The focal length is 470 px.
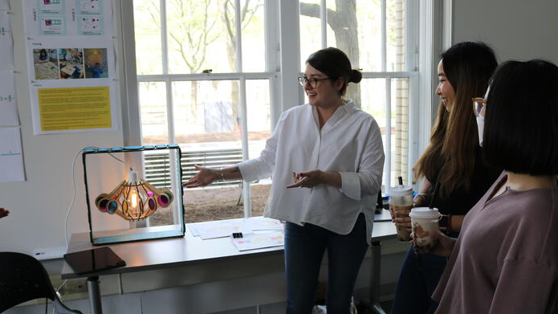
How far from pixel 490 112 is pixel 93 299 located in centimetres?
186

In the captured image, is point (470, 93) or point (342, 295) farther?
point (342, 295)

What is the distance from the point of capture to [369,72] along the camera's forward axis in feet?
10.1

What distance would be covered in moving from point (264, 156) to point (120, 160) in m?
0.83

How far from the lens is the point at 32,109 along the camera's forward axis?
2362 millimetres

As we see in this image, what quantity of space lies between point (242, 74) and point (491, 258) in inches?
79.1

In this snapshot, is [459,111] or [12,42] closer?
[459,111]

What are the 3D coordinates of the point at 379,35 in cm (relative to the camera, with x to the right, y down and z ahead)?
(66, -79, 307)

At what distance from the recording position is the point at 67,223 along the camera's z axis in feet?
8.16

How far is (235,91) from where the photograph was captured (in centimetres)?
280

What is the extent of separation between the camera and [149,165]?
2.67 meters

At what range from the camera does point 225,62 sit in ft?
9.06

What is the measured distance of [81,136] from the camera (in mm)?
2447

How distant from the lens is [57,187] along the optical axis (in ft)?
8.03

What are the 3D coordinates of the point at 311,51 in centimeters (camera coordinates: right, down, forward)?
(20, -65, 291)

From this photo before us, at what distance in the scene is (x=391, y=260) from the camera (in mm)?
3192

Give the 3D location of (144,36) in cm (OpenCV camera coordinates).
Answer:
(-73, -66, 259)

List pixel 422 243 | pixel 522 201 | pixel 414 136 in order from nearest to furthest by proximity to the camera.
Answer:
1. pixel 522 201
2. pixel 422 243
3. pixel 414 136

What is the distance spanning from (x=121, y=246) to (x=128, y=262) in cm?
26

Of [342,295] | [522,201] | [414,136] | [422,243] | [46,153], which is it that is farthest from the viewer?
[414,136]

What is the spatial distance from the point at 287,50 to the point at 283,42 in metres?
0.06

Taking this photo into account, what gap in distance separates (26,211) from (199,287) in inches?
39.3
